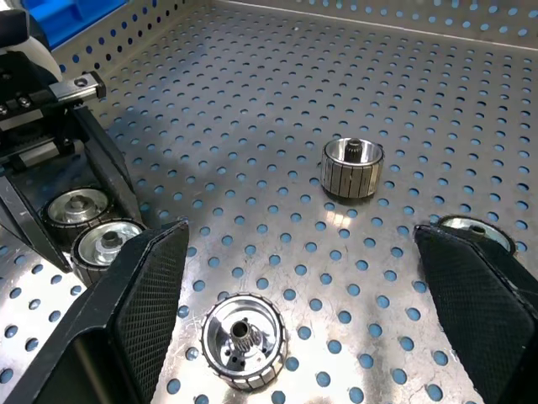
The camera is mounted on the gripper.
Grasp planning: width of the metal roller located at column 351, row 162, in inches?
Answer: 1.4
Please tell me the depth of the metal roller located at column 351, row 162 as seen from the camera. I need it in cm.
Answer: 19.7
